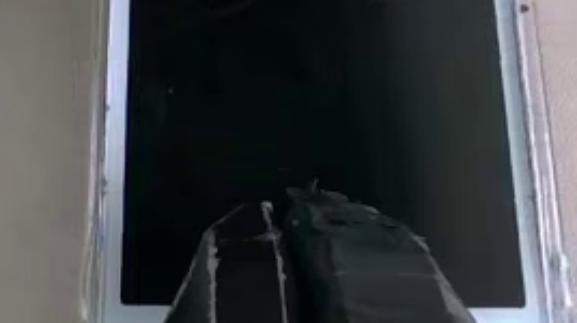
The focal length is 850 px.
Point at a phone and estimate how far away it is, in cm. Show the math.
Location: (278, 61)
Opposite edges: (101, 26), (533, 38)
Size in pixels = sqrt((533 - 101)^2 + (38 - 26)^2) = 432 px
Actual size ≈ 6.0 cm
Depth = focal length * actual size / size in pixels = 850 * 6.0 / 432 = 11.8 cm
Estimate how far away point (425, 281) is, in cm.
7.2
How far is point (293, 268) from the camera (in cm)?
7.9
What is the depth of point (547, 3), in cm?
12.0
